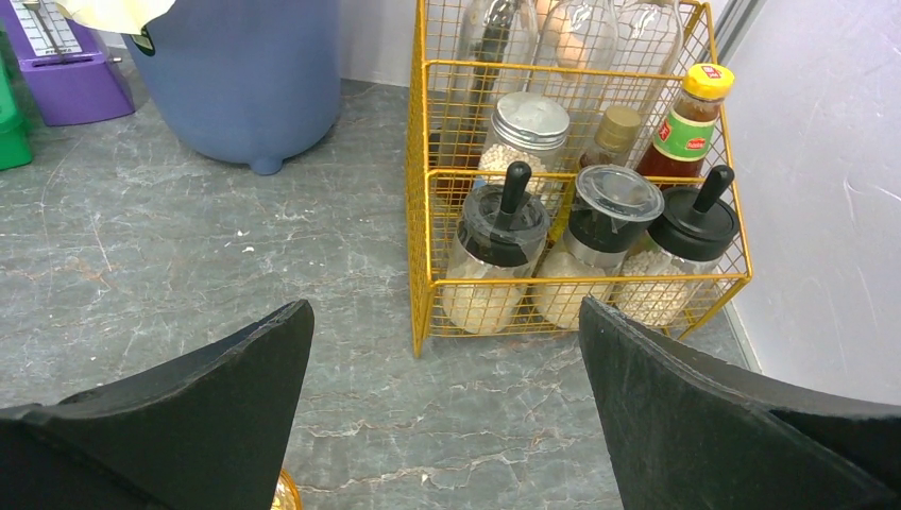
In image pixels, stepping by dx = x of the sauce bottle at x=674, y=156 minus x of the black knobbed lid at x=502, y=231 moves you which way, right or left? right
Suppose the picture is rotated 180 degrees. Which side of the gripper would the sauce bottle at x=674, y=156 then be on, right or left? left
